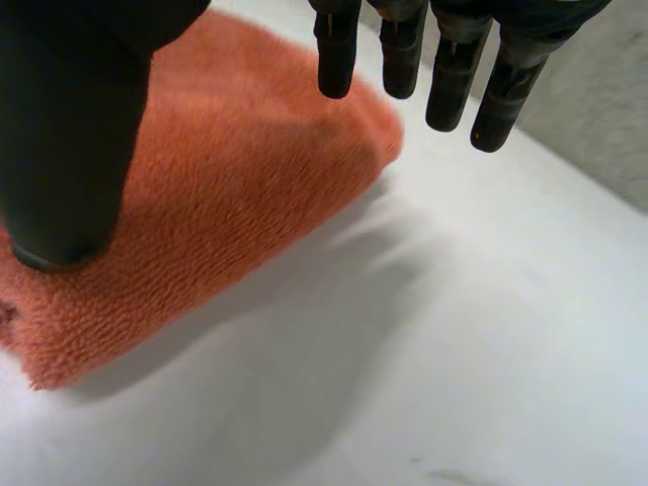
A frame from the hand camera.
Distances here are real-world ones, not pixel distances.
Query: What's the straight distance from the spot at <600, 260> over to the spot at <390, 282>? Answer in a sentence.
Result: The actual distance between the spot at <600, 260> and the spot at <390, 282> is close to 23.2 centimeters.
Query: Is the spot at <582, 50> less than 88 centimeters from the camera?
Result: Yes
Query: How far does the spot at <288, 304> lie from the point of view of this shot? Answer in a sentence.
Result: From where the picture was taken, the spot at <288, 304> is about 17.0 centimeters away.
